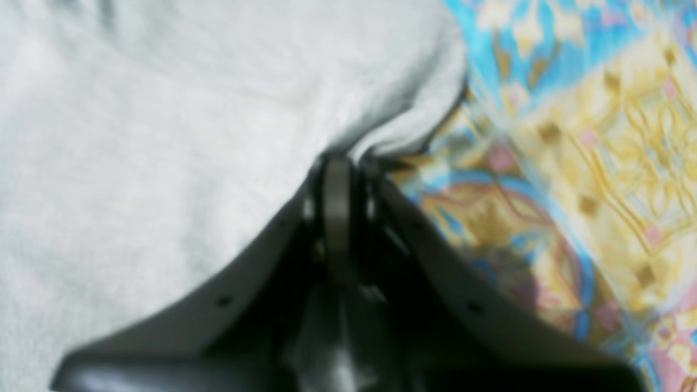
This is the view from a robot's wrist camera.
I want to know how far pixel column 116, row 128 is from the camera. 5.6 in.
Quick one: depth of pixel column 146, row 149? 5.5 in.
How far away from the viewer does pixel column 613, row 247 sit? 4.6 in.
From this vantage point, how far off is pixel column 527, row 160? 4.9 in.
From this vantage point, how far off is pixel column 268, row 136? 5.3 in.
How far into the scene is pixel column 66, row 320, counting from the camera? 5.2 in.
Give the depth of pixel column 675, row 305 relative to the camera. 4.5 in.
